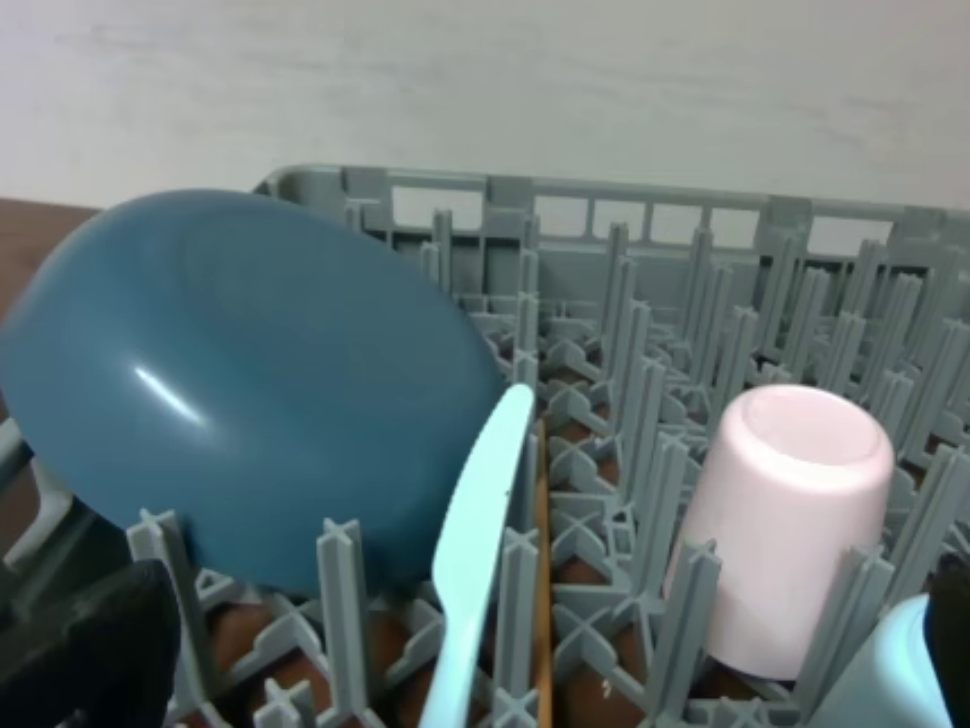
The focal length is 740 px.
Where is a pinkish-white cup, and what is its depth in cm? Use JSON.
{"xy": [790, 503], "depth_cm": 23.0}
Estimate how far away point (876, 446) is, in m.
0.238
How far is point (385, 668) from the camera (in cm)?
26.9
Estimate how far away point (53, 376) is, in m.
0.223
